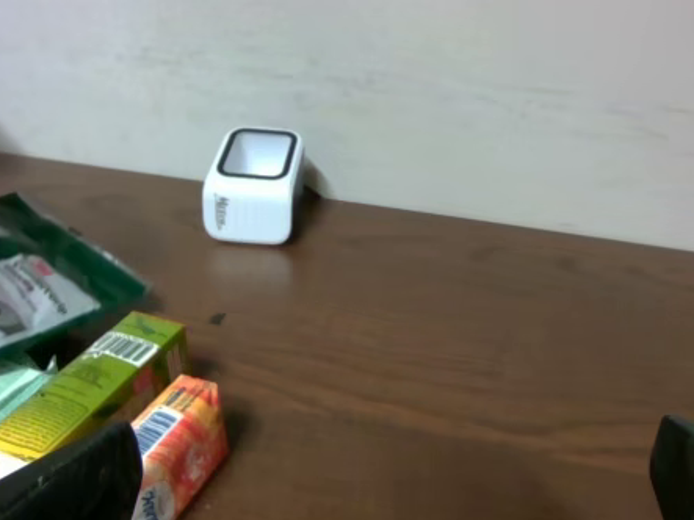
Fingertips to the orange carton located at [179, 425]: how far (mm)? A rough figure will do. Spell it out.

one hundred seventy-nine millimetres

